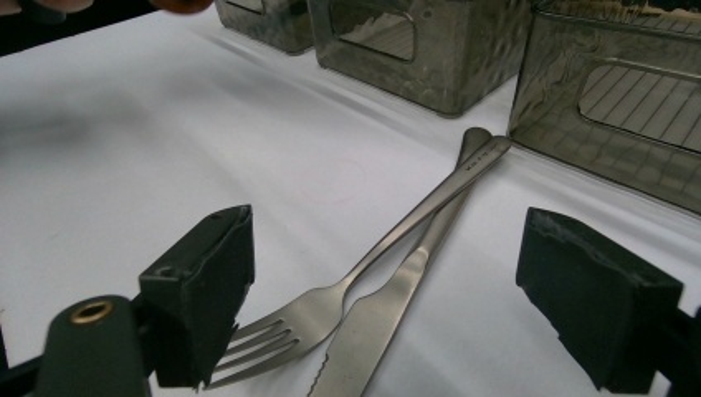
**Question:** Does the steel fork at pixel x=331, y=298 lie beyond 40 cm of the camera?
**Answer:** no

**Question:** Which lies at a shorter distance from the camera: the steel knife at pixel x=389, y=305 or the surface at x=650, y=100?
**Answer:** The closer one is the steel knife at pixel x=389, y=305.

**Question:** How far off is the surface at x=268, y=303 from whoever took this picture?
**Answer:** I'd estimate 15.9 cm.

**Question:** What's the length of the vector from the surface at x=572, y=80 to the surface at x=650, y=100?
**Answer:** Just about 9.7 cm.

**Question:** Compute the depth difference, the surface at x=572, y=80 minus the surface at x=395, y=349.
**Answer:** About 3.4 cm further away.

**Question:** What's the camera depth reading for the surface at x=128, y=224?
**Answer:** Roughly 20.6 cm from the viewpoint.

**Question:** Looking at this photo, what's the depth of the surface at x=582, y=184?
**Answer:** Close to 18.8 cm.

